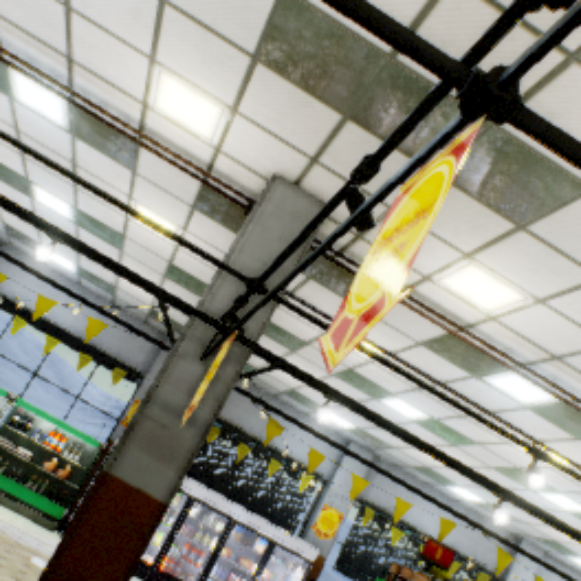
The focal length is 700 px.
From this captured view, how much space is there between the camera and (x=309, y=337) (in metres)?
11.7

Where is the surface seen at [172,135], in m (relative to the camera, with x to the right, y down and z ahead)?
(-1.30, -1.67, 7.74)

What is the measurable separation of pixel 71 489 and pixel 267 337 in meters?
6.07

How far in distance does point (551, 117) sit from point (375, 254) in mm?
3250

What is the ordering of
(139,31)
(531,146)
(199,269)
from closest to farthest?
1. (531,146)
2. (139,31)
3. (199,269)

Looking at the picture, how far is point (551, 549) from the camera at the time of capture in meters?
17.3

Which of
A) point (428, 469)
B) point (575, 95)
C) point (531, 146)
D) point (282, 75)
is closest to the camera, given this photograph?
point (575, 95)

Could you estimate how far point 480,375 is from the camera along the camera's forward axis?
9616 mm

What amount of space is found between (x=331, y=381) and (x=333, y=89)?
8.37m

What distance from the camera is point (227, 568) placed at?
15360 millimetres

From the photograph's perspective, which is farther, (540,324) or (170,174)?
(170,174)

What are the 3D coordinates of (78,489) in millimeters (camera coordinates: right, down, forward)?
(-4706, 4414, 15087)

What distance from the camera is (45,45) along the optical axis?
7321 millimetres

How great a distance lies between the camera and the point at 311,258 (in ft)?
11.3

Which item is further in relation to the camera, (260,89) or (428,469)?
(428,469)

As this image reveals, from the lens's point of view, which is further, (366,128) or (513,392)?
(513,392)

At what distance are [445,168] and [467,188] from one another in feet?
13.8

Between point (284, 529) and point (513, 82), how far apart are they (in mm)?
15660

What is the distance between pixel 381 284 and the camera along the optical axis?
2.00 meters

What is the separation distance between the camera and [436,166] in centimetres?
219

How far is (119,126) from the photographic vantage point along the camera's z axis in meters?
8.15

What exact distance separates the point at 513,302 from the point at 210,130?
11.8ft

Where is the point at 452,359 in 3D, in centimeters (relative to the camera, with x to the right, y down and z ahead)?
(217, 96, 962)
